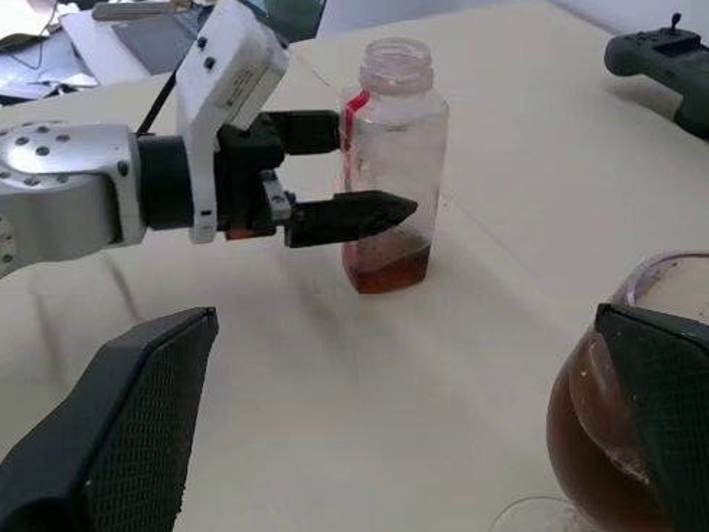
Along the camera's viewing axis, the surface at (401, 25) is 0.748 metres out.
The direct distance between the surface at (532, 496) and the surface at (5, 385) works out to 0.298 metres.
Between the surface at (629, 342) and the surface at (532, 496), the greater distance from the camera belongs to the surface at (532, 496).
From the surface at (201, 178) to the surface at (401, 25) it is 0.556 metres.
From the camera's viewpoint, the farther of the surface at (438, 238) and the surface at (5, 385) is the surface at (438, 238).
